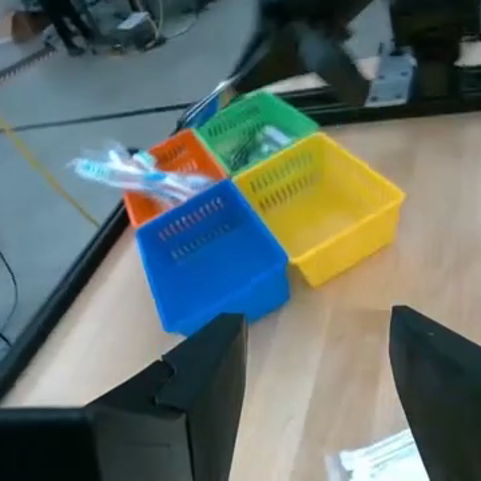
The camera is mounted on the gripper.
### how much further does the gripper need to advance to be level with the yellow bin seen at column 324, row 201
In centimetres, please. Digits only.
36.6

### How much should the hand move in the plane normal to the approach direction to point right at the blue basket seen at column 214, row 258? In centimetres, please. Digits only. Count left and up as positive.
[7.7, -11.5]

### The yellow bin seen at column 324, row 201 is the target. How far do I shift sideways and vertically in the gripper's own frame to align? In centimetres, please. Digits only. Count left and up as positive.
[-4.1, -6.2]

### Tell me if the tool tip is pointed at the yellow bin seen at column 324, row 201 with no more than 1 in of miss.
nope

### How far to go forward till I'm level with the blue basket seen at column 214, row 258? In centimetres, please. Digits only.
32.9

